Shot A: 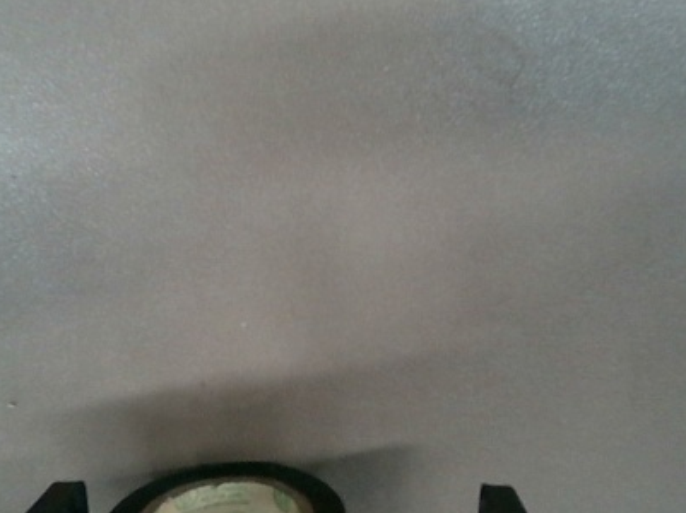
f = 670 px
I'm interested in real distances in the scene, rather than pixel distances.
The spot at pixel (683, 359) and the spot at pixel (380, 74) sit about 10.4 cm from each other.
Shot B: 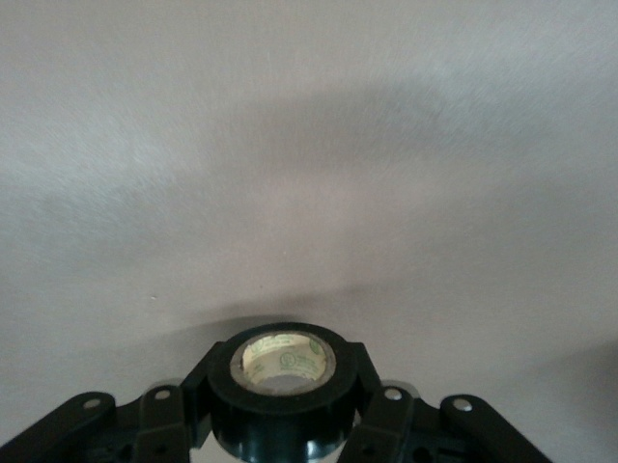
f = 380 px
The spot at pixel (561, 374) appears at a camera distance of 18.1 cm.
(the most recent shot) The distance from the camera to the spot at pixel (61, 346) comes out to 15.8 cm.
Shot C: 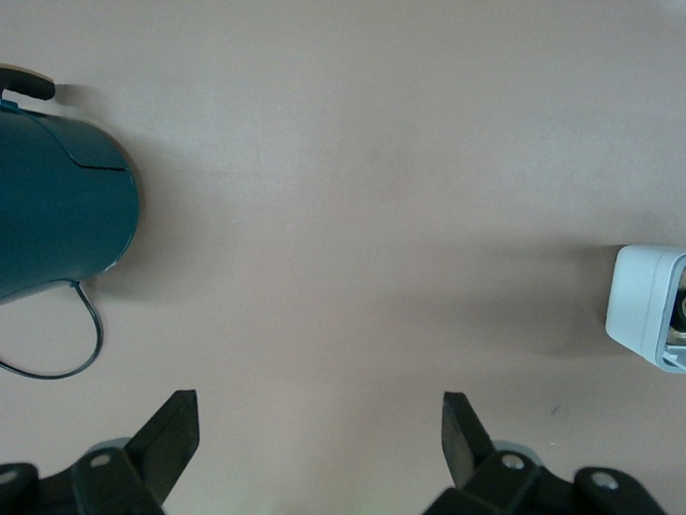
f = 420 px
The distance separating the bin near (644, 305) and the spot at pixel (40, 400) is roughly 89.0 cm.
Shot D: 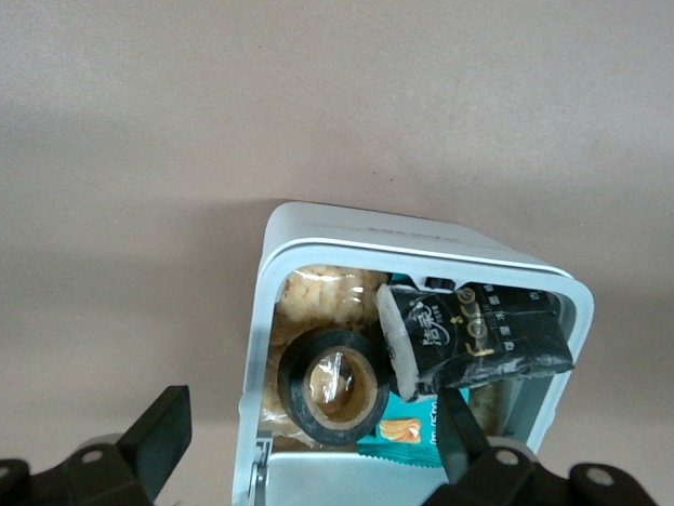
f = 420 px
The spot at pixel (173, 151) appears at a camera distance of 25.1 cm.
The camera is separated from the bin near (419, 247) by 16.8 cm.
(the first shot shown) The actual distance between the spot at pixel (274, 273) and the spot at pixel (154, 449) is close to 5.2 cm.
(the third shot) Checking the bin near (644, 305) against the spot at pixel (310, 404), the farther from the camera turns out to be the spot at pixel (310, 404).
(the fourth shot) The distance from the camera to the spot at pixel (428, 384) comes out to 15.5 cm.
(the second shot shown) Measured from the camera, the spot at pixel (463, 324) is 17.1 cm away.
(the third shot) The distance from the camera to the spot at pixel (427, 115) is 56.8 cm.
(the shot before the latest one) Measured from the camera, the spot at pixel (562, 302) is 61.2 cm away.
